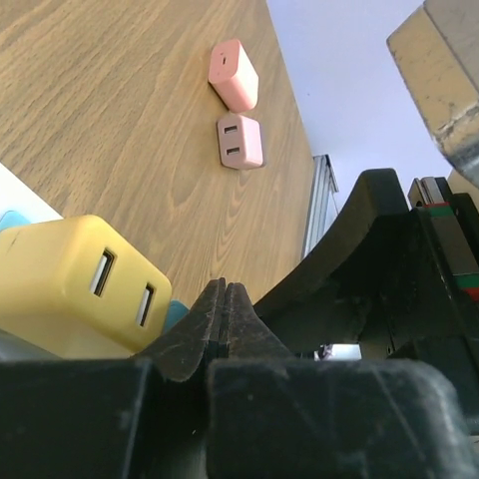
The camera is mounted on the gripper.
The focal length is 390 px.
[request] Tell me if the pink plug located at x=240, y=139 would slide into a 5 centimetres opening without touching the sides. Reply YES or NO.
[reply] YES
[request] Compute the norm of the vector from the pink plug located at x=240, y=139 to the yellow plug located at x=59, y=289. Measure in centimeters.
[reply] 25.9 centimetres
[request] Camera distance of the pink plug located at x=240, y=139? Measure in centimeters.
[reply] 32.2 centimetres
